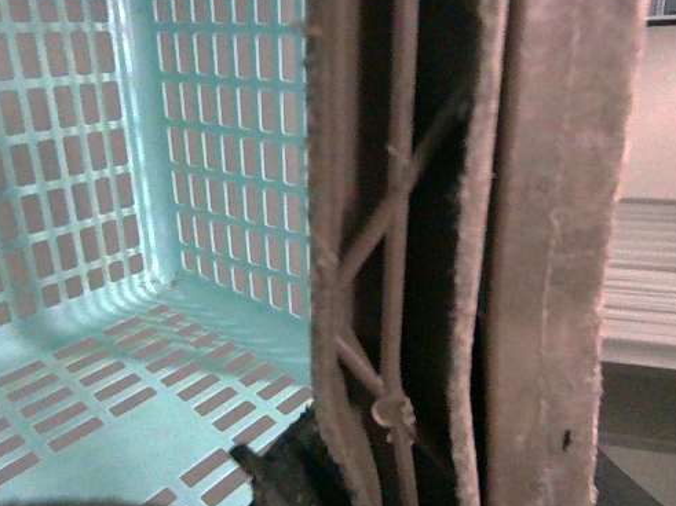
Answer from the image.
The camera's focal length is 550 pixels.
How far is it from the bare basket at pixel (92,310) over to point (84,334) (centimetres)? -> 1.7cm
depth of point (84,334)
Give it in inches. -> 13.4in
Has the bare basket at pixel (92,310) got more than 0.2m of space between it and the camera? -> yes
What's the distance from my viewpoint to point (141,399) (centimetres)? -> 29.5cm
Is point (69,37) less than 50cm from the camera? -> yes
